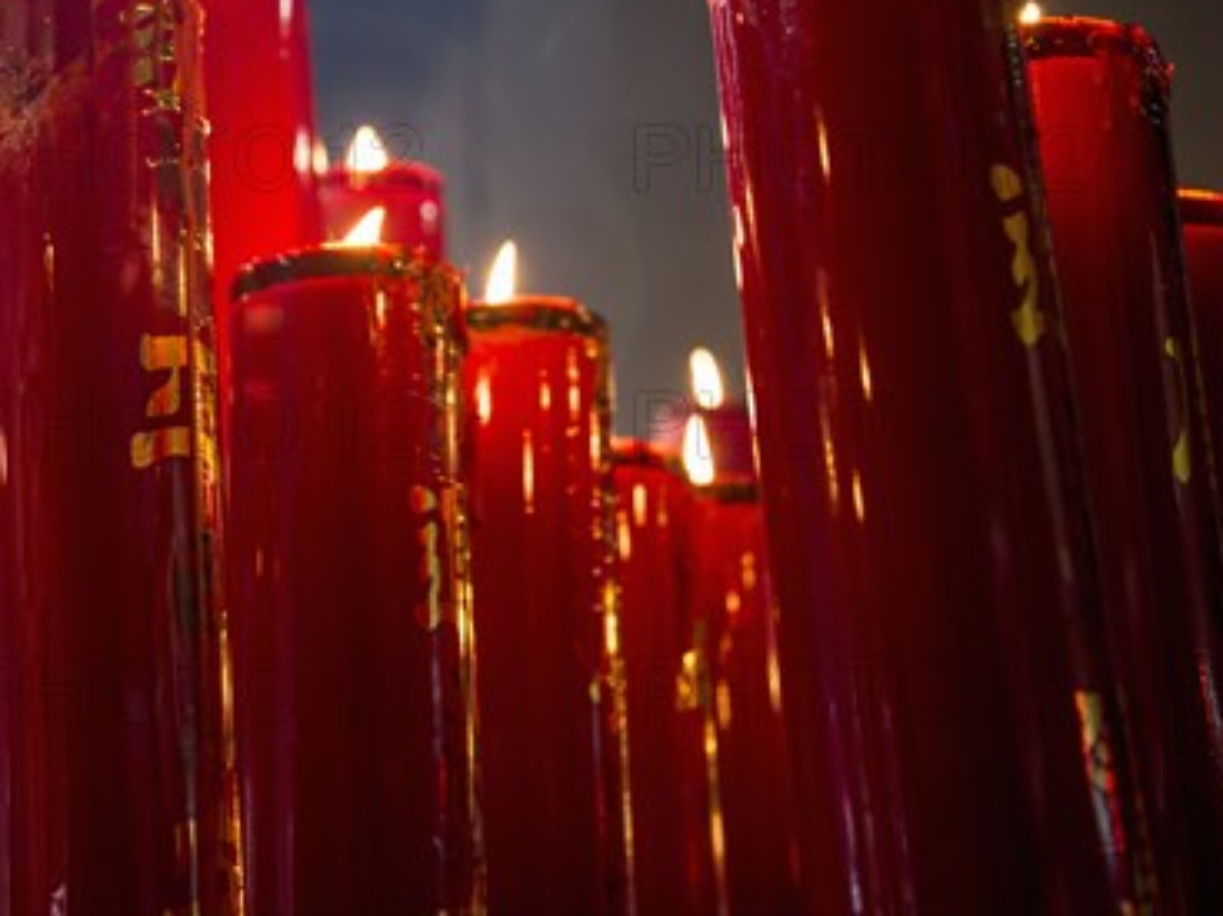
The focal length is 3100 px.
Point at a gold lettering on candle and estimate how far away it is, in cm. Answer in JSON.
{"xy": [1021, 254], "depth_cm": 80.2}
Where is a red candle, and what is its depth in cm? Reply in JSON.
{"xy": [911, 408], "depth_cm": 78.5}
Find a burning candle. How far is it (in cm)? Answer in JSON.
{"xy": [64, 448], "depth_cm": 80.6}
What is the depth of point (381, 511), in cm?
94.0
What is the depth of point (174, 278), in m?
0.834
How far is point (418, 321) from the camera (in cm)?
95.7
